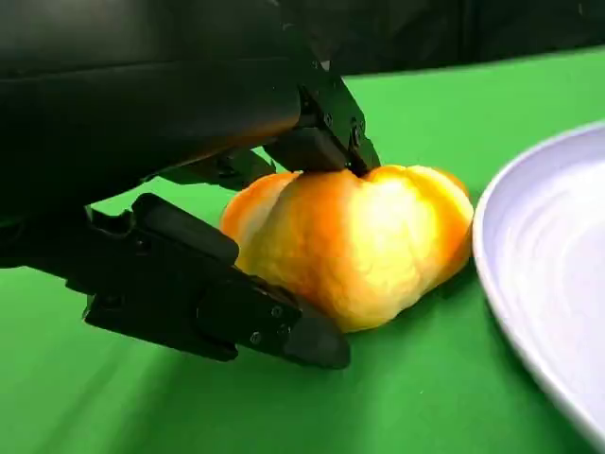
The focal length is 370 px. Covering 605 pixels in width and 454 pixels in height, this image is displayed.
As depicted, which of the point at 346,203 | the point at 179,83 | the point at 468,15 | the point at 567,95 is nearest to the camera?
the point at 179,83

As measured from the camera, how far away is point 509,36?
0.632m

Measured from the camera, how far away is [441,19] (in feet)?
2.135

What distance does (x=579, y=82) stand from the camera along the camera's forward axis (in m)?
0.285

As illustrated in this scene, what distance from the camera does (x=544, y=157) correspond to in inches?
6.57

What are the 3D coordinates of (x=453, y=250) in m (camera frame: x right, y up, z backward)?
(0.051, -0.008, -0.131)

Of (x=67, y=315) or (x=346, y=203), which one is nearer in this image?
(x=346, y=203)

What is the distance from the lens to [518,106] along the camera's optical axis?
0.893ft

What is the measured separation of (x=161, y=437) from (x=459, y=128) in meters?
0.253

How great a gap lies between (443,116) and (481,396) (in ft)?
0.755

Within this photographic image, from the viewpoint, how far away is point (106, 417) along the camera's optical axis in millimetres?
127

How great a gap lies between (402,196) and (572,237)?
78 mm

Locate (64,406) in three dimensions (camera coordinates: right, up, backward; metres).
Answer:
(-0.089, -0.066, -0.135)

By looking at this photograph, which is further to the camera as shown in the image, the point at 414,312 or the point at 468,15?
the point at 468,15

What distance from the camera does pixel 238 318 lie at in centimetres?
9.2

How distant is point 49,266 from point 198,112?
0.042 meters

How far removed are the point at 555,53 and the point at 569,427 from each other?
0.727m

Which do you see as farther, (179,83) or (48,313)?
(48,313)

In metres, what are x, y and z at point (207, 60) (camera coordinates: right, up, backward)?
(-0.019, 0.031, -0.069)

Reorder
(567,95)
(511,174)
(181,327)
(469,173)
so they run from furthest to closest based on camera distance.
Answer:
(567,95), (469,173), (511,174), (181,327)

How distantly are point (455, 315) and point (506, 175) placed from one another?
0.066 metres

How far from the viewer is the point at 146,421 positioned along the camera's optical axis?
123 mm

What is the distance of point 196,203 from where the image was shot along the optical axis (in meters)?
0.252
